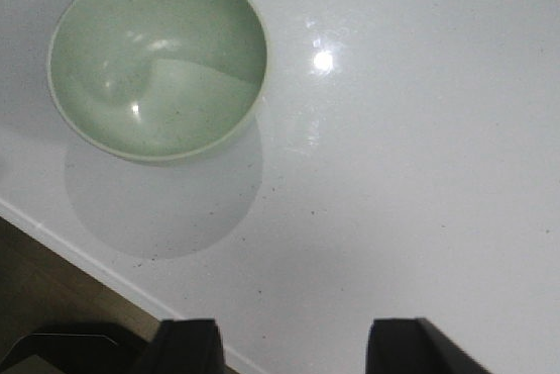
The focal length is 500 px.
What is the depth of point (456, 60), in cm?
37.3
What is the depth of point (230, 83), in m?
0.36
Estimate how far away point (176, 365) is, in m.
0.09
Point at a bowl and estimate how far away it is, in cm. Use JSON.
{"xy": [155, 73], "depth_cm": 35.8}
